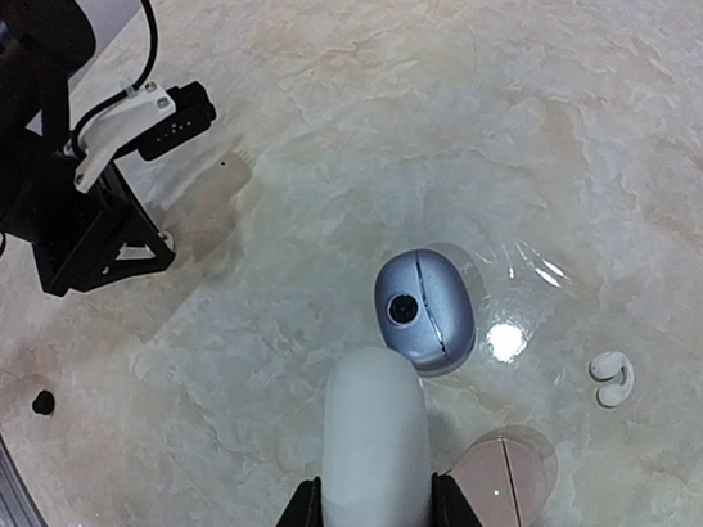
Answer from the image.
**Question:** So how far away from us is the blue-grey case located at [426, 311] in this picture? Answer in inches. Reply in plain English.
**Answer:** The camera's distance to the blue-grey case located at [426, 311] comes out to 8.2 in.

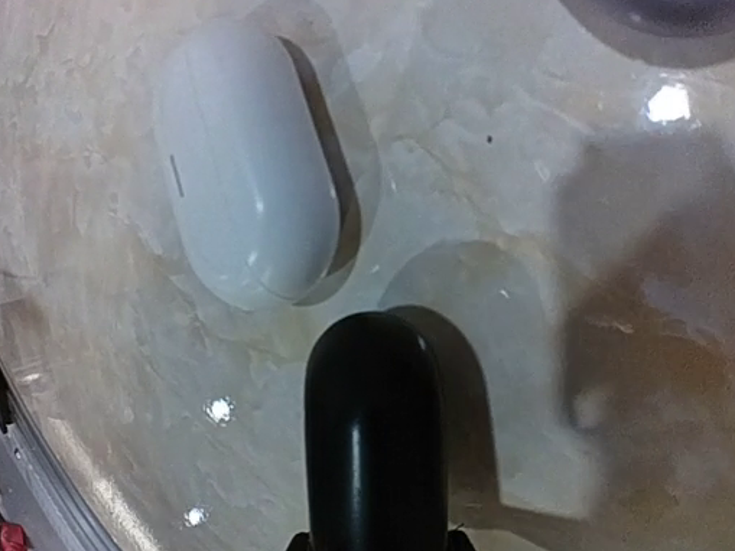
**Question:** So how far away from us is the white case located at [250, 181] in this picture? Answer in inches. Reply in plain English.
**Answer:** The camera's distance to the white case located at [250, 181] comes out to 3.6 in.

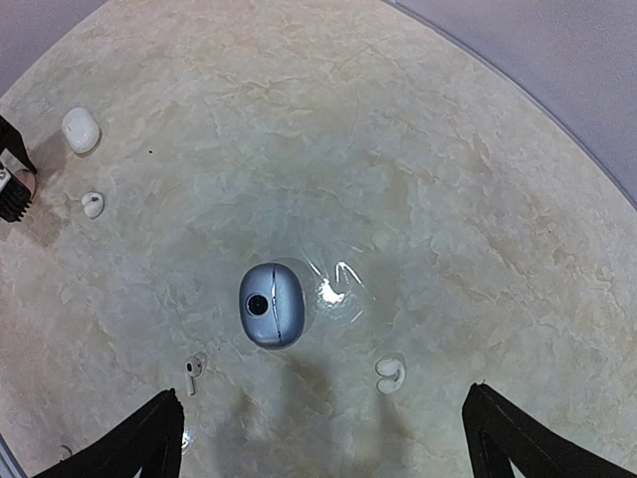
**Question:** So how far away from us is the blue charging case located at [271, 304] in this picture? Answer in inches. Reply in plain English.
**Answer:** The camera's distance to the blue charging case located at [271, 304] comes out to 9.3 in.

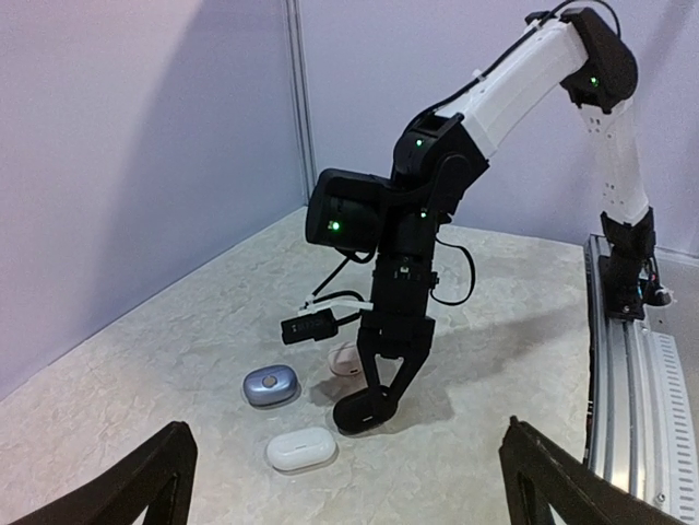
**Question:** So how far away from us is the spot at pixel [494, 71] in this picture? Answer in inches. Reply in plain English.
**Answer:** The camera's distance to the spot at pixel [494, 71] comes out to 12.4 in.

